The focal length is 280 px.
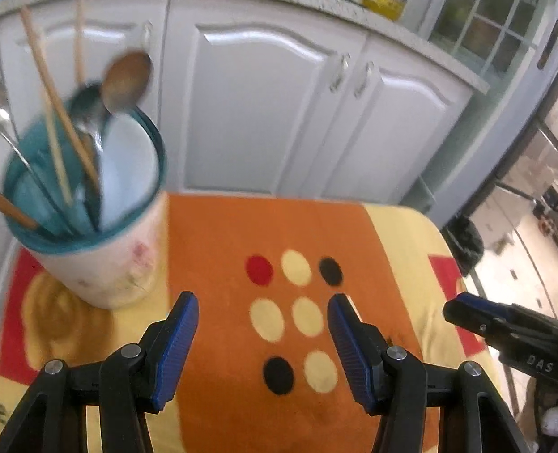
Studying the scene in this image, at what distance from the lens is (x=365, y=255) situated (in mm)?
326

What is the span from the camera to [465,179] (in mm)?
775

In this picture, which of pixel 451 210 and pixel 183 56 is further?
pixel 451 210

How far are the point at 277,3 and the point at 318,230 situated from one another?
1.549ft

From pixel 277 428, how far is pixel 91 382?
17.7 cm

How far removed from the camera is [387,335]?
26.3 cm

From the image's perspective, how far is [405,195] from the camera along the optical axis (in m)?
1.04

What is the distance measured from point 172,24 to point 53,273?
1.746 ft

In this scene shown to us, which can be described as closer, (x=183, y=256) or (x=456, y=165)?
(x=183, y=256)

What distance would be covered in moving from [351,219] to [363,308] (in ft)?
0.42

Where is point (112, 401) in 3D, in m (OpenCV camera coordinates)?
(-0.042, 0.045, 0.051)

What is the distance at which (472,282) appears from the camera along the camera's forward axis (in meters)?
1.17

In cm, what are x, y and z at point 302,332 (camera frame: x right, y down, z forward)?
(2.3, 9.8, 24.3)

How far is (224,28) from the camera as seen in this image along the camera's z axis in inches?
17.99

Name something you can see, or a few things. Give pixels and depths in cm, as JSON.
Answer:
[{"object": "white flowered utensil cup", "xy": [105, 263], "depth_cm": 14.0}]

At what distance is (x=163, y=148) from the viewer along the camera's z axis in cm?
17.0

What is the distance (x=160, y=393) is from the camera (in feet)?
0.21

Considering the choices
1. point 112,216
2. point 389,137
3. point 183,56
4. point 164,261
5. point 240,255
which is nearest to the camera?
point 112,216
